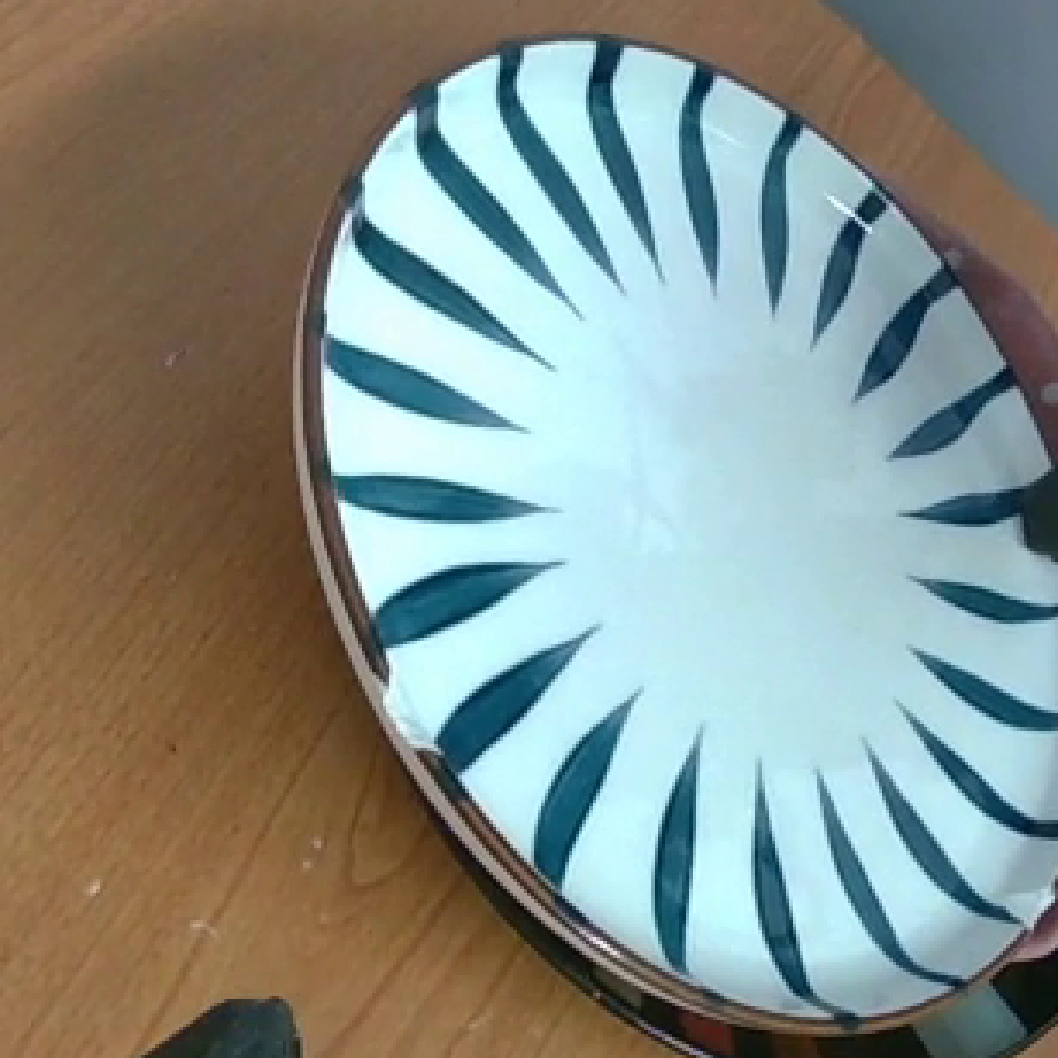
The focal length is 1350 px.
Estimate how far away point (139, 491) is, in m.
0.26
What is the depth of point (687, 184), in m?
0.31
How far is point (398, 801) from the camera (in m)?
0.26
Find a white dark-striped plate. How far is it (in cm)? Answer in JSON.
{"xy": [670, 439], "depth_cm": 30.2}
